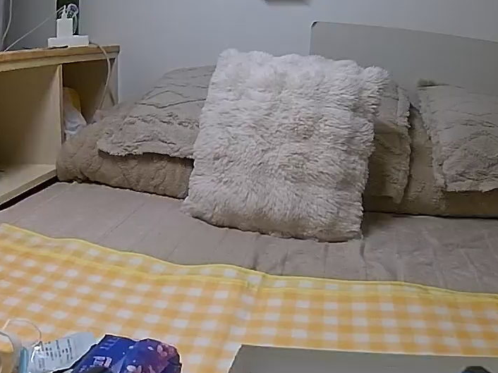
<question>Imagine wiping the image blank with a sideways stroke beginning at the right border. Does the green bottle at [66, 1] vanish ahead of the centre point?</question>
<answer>No.</answer>
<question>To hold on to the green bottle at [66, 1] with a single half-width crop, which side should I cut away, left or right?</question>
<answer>Right.</answer>
